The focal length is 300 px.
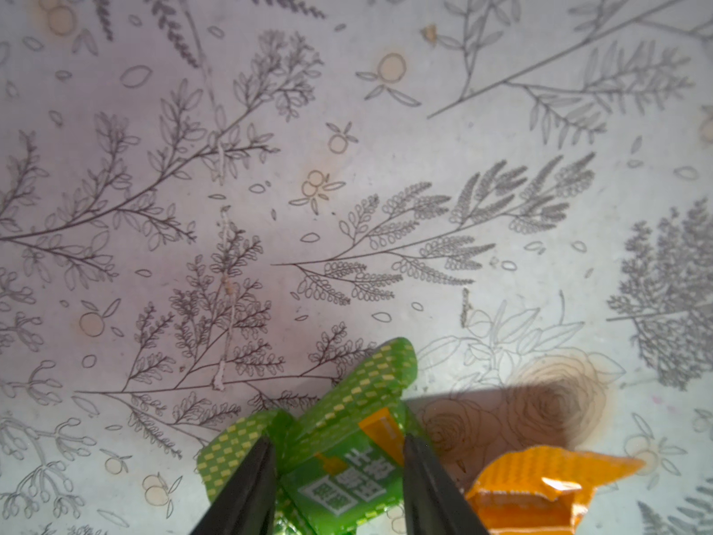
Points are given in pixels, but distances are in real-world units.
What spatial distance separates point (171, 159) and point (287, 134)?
1.51 inches

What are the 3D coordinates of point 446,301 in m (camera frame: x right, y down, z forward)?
(0.031, 0.011, 0.104)

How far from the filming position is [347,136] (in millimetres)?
96

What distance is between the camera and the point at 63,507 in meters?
0.112

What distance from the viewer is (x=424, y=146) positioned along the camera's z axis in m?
0.097

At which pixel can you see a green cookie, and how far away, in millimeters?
(343, 478), 94 millimeters

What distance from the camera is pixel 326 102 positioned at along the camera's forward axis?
9.5cm

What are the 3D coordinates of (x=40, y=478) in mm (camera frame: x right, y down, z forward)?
(-125, 78, 110)

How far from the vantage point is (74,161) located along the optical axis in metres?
0.095

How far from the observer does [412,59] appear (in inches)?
3.70

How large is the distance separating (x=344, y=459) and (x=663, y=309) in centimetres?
11.8

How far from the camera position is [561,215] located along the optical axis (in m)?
0.101

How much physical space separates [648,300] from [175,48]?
172 mm

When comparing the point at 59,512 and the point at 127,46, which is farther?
the point at 59,512

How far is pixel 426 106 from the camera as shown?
0.096 meters

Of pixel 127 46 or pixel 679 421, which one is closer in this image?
pixel 127 46
